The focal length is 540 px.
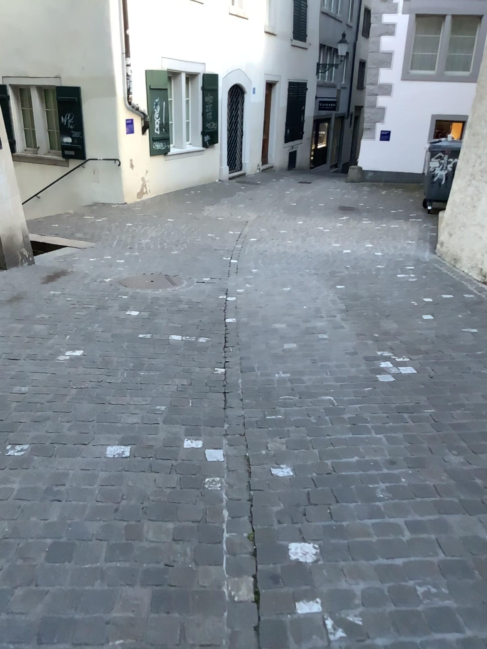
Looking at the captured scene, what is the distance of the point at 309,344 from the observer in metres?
3.96

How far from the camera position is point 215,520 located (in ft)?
6.63

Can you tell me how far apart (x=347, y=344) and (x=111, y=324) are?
6.03 ft

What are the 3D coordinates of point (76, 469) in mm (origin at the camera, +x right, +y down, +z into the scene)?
(-702, 640, 2275)

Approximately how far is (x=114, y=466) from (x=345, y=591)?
1.10m

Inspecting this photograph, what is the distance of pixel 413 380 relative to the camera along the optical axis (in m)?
3.30

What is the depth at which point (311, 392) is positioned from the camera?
3.16 metres

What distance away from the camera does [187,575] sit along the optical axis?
1738mm

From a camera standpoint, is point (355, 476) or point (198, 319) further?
point (198, 319)

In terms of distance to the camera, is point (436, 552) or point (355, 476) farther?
point (355, 476)

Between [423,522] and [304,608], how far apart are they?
630 millimetres

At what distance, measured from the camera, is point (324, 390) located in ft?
10.5

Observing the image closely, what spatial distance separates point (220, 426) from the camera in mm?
2744

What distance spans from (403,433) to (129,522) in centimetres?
140

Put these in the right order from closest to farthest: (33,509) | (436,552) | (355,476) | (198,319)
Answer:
(436,552)
(33,509)
(355,476)
(198,319)

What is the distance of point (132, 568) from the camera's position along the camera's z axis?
175 cm

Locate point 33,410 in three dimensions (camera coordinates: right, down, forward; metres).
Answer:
(-1.08, 0.48, 2.77)

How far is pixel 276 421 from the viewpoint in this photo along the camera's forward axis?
111 inches

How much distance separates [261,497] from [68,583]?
0.79 meters

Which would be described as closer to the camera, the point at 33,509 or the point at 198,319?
the point at 33,509

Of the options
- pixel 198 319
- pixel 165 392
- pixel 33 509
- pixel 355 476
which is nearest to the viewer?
pixel 33 509

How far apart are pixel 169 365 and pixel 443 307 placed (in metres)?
2.68

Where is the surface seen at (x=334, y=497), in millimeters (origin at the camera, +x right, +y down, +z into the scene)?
(369, 718, 2156)
